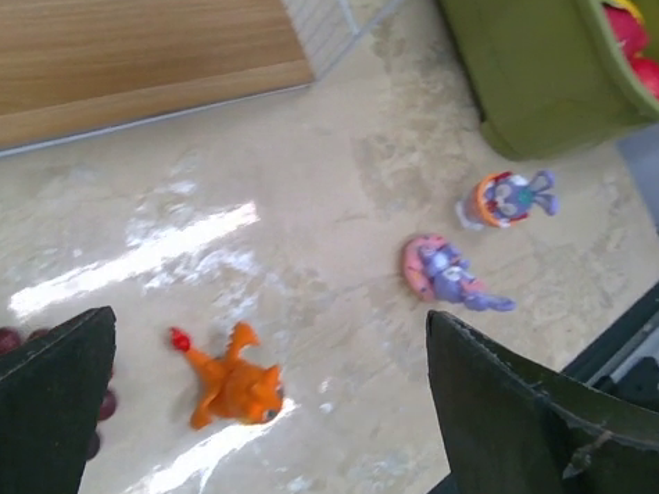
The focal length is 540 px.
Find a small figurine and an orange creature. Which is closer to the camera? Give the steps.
Small figurine: at (500, 201), depth ≈ 48.7 cm
Orange creature: at (243, 392), depth ≈ 34.8 cm
Compare the depths: 34.8 < 48.7
Closer: orange creature
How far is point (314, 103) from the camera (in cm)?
48.9
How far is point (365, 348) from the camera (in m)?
0.45
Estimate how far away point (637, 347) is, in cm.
60.9
